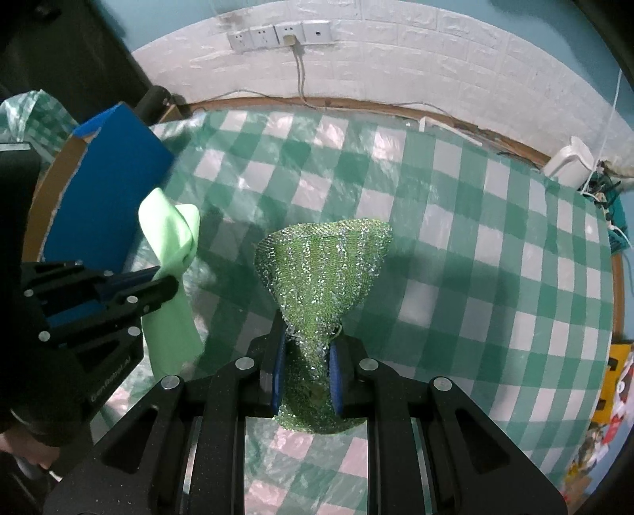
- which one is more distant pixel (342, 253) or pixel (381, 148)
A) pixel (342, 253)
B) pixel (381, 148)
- B) pixel (381, 148)
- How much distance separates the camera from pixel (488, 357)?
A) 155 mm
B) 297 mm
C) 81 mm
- A) 155 mm
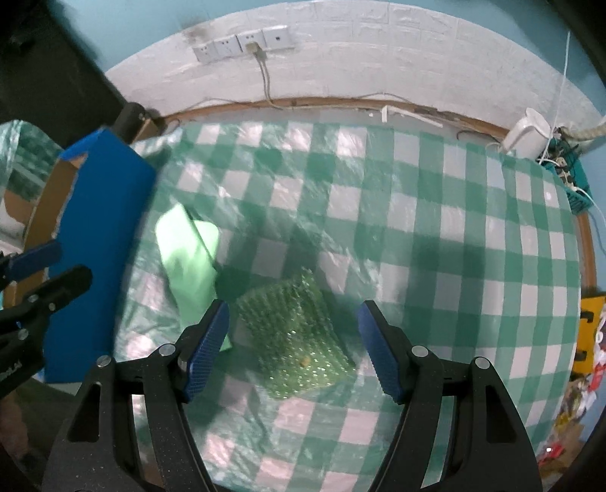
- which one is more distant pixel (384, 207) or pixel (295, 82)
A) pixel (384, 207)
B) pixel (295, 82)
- B) pixel (295, 82)
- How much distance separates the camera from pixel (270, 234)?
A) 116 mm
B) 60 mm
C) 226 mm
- C) 226 mm
